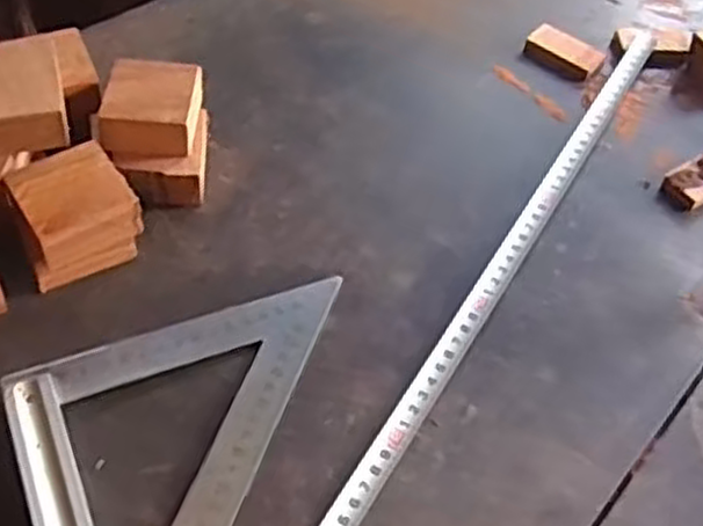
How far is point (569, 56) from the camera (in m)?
0.645
